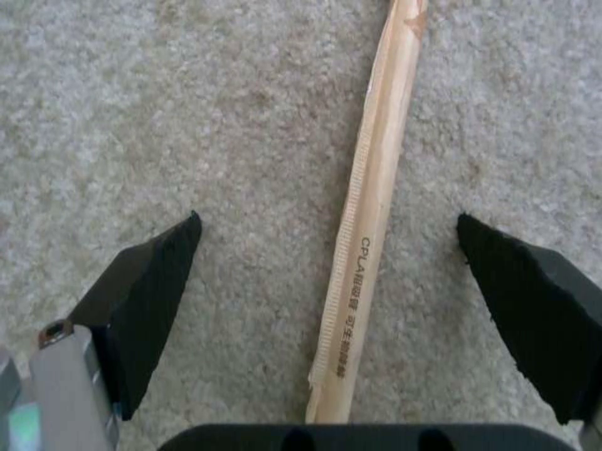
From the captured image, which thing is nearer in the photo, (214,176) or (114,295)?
(114,295)

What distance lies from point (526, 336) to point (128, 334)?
0.107 metres

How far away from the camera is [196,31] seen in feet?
0.429

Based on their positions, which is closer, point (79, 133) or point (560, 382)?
point (560, 382)

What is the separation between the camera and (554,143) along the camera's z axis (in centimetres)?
12.0

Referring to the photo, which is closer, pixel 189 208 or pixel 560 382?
pixel 560 382

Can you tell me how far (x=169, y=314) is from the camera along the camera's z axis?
9.4 cm

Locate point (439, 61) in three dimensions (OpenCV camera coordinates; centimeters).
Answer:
(5.6, -5.1, 12.5)

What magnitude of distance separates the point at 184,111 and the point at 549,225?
15.0cm

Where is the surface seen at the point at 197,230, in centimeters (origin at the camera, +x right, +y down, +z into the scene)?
(-4.1, 0.2, 11.7)

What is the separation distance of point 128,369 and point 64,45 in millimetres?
122

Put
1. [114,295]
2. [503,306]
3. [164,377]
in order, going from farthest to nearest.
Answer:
1. [164,377]
2. [503,306]
3. [114,295]

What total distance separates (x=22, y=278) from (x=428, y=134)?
0.562 feet

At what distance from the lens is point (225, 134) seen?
4.95 inches

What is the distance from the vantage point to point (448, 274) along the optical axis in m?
0.117

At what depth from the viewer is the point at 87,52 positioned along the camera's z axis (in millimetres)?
132

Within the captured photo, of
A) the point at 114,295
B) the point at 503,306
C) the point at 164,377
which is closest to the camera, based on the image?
the point at 114,295

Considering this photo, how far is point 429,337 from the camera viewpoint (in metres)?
0.115

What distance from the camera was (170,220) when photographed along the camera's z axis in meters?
0.123

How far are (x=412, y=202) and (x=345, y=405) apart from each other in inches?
2.47

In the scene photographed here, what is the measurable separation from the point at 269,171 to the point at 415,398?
0.086 meters

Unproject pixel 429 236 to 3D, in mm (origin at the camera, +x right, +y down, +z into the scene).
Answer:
(49, 4, 118)

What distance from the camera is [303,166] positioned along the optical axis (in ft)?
0.404
